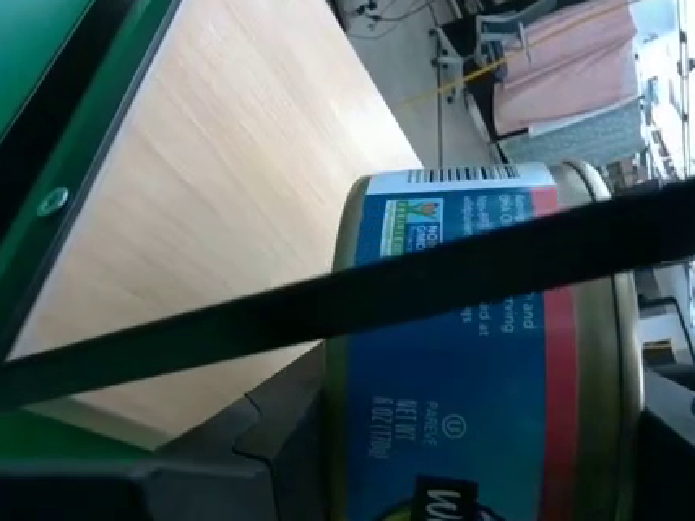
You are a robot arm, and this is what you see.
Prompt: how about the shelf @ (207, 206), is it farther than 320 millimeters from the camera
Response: no

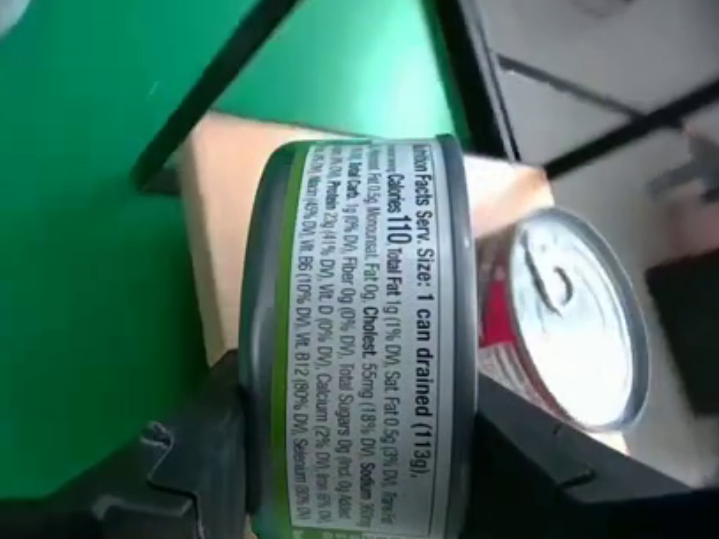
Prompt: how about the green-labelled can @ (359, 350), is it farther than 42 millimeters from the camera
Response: yes

